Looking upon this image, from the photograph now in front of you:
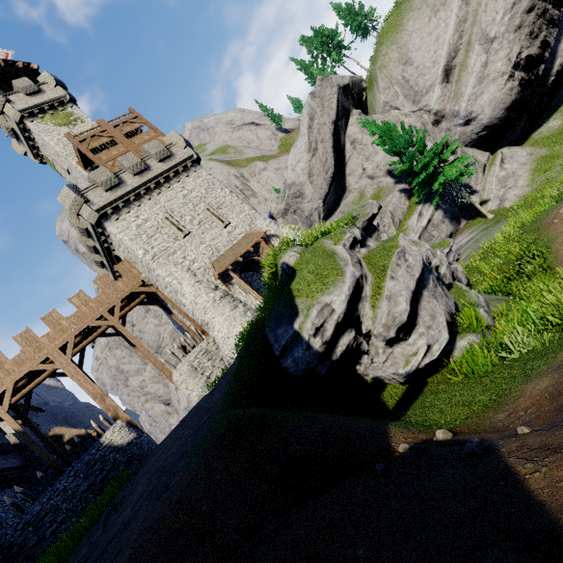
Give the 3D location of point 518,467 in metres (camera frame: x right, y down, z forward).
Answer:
(2.61, 2.05, 3.48)

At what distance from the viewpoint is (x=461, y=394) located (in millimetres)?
7017

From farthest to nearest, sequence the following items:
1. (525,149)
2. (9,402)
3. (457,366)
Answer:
(525,149) > (9,402) > (457,366)

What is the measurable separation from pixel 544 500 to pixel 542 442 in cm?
131

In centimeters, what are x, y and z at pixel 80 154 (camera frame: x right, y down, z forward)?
(-1727, -1087, 2605)

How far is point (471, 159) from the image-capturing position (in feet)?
100.0

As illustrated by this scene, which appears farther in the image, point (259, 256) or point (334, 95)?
point (334, 95)

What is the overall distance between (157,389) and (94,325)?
131ft

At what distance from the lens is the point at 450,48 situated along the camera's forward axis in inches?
1167

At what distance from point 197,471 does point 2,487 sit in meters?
23.4

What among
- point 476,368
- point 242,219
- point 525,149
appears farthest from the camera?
point 525,149

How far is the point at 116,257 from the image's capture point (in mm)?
26695

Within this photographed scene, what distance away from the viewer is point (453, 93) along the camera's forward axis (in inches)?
1203

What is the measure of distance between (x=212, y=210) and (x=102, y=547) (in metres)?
21.8

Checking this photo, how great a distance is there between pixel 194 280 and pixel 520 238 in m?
19.9

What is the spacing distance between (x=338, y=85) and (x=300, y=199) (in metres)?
12.7

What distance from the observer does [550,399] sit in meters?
5.08

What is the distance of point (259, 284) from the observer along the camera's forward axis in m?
31.0

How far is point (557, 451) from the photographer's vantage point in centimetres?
346

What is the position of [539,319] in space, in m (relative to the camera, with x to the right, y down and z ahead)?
(7.09, 1.05, 8.69)

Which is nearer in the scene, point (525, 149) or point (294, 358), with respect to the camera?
point (294, 358)

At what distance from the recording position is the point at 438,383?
317 inches

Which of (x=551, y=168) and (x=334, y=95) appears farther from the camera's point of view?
(x=334, y=95)
